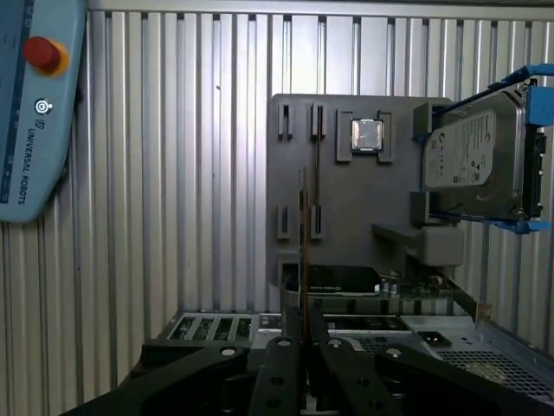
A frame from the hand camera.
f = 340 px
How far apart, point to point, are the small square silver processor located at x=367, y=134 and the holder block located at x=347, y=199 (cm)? That's roughly 7.3 centimetres.
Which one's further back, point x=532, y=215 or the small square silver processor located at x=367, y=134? The more distant is the small square silver processor located at x=367, y=134.
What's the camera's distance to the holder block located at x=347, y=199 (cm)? 38.3 centimetres.
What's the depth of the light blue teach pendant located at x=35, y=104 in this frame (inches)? About 13.6 inches.
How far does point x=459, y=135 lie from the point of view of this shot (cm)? Point x=459, y=135 sits about 30.8 centimetres away.
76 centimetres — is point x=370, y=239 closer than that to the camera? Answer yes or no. yes
